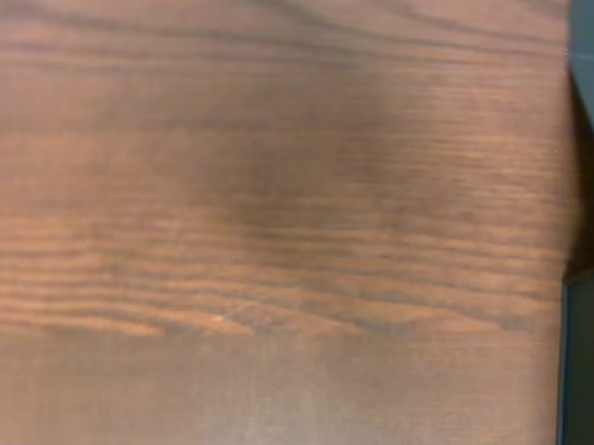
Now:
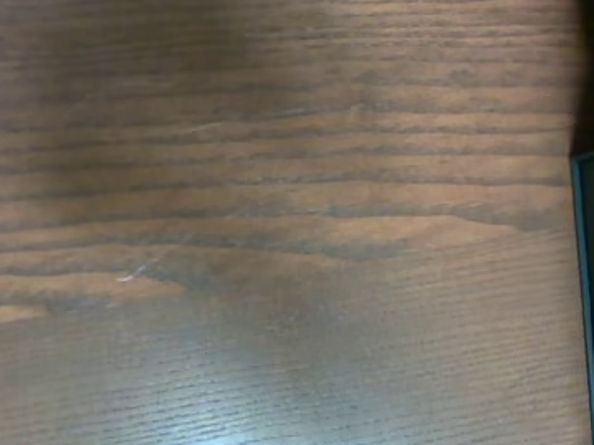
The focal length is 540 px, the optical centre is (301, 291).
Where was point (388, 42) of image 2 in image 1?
[416, 189]
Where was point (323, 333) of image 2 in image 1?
[344, 379]
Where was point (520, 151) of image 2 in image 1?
[508, 271]
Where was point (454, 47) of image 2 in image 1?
[463, 196]
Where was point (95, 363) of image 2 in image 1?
[187, 371]
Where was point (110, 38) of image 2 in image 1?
[237, 171]
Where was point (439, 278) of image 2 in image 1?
[436, 354]
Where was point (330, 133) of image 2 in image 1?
[368, 243]
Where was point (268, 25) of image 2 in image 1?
[337, 172]
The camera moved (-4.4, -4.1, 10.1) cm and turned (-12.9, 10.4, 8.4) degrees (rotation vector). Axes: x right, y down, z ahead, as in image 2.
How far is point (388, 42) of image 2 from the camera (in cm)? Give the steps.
Match in image 1: (416, 189)
Lens distortion: small
With the camera's turn undone = (416, 189) rotated by (12.9, -10.4, -8.4) degrees = (295, 49)
Shift in x = 295 - 388 = -93 px
Pixels from centre = 295 - 301 = -6 px
Depth = (focal length * move right - pixels from centre * move ahead) / shift = (540 * (-4.4) - (-6) * 10.1) / (-93) = (-2376 - (-60.6)) / (-93) = -2315.4 / (-93) = 24.9 cm
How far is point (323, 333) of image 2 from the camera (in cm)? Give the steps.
Match in image 1: (344, 379)
Lens distortion: small
With the camera's turn undone = (344, 379) rotated by (12.9, -10.4, -8.4) degrees = (249, 257)
Shift in y = 257 - 333 = -76 px
Pixels from centre = 257 - 291 = -34 px
Depth = (focal length * move down - pixels from centre * move ahead) / shift = (540 * (-4.1) - (-34) * 10.1) / (-76) = (-2214 - (-343.4)) / (-76) = -1870.6 / (-76) = 24.6 cm
